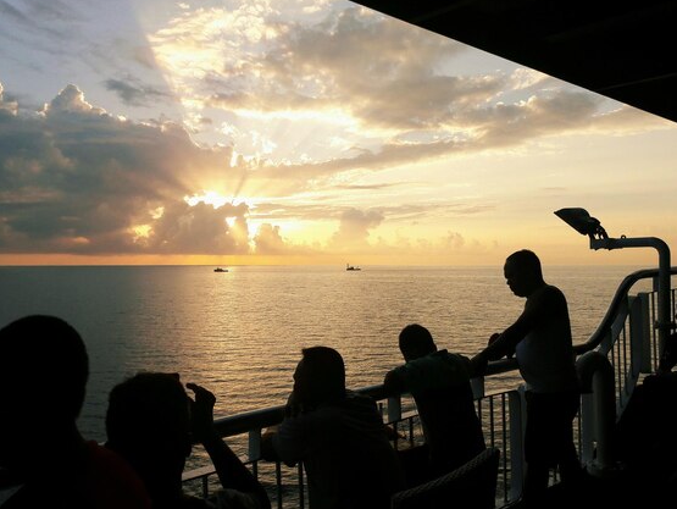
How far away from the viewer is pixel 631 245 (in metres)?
6.15

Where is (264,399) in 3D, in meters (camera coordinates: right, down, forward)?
(-4.69, 9.13, 39.33)

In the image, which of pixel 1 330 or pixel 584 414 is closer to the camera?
pixel 1 330

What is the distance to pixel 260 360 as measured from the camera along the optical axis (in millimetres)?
56454

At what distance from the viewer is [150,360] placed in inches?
2337

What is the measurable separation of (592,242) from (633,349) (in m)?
1.10

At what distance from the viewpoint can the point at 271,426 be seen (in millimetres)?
2746

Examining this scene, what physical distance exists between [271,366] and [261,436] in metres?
51.9

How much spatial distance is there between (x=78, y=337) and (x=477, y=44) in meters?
2.84

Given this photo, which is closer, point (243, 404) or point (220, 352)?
point (243, 404)

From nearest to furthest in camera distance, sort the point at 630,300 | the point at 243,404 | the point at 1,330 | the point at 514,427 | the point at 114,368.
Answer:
the point at 1,330
the point at 514,427
the point at 630,300
the point at 243,404
the point at 114,368

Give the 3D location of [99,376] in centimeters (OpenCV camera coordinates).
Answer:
(-2086, 1064, 5420)

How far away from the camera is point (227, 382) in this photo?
156 feet

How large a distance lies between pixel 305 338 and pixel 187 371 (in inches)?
752

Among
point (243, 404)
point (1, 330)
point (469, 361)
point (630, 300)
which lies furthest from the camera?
point (243, 404)

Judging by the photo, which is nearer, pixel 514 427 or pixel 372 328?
pixel 514 427

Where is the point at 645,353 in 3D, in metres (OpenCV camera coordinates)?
(2.98, 0.96, 6.17)

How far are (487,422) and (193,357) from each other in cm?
4075

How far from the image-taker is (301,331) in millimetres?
76906

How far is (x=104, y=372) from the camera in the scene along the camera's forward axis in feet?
180

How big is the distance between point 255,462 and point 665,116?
15.6ft

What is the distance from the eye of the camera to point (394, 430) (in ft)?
9.84

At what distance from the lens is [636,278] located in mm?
6040
